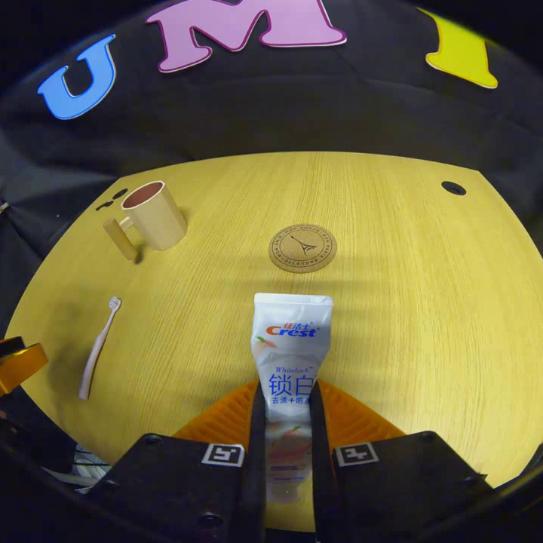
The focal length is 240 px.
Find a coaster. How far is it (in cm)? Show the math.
Position in the image: (302, 246)
Opposite edges: (269, 248), (335, 248)
Span in pixels = 335 - 269 = 66 px
True span ≈ 9.1 cm
Depth = focal length * true span / span in pixels = 240 * 9.1 / 66 = 33.1 cm
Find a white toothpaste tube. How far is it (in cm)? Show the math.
Position in the image: (292, 315)
Opposite edges: (253, 355), (323, 360)
Span in pixels = sqrt((323 - 253)^2 + (360 - 355)^2) = 70 px
True span ≈ 4.0 cm
Depth = focal length * true span / span in pixels = 240 * 4.0 / 70 = 13.7 cm
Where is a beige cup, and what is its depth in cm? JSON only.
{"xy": [154, 216], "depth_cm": 31.0}
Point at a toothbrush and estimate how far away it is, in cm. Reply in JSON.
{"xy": [115, 300], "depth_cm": 30.1}
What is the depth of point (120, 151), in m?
0.50
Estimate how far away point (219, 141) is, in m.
0.50
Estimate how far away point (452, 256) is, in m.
0.29
